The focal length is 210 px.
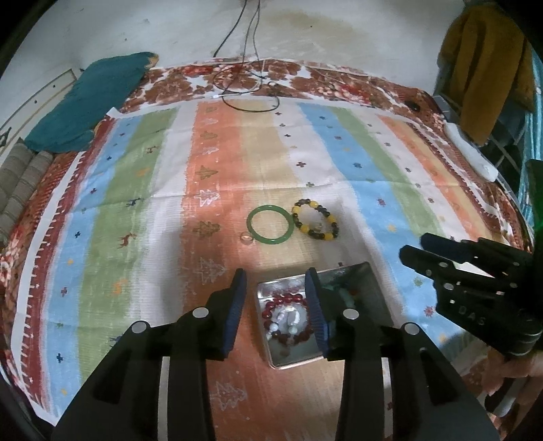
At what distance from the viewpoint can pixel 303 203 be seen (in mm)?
362

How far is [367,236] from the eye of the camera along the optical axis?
1.097 feet

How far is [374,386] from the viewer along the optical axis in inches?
1.59

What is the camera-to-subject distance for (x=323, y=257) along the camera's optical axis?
12.07 inches

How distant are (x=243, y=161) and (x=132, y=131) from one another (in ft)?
1.211

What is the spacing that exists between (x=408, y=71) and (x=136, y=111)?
139.4cm

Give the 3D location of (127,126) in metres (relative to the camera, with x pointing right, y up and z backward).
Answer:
(-0.451, 0.298, -0.466)

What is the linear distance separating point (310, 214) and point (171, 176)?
271 mm

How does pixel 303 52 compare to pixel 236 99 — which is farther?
pixel 303 52

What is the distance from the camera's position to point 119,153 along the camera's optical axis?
393 millimetres

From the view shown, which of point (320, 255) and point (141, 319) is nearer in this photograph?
point (141, 319)

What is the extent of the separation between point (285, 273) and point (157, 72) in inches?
38.64

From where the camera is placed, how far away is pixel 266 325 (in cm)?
23.4

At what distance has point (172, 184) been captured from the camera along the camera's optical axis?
34.9cm

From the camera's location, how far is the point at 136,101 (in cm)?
54.5

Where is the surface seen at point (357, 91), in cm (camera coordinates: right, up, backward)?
(37.4, 60.4, -75.6)

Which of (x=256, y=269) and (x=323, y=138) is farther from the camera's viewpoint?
(x=323, y=138)

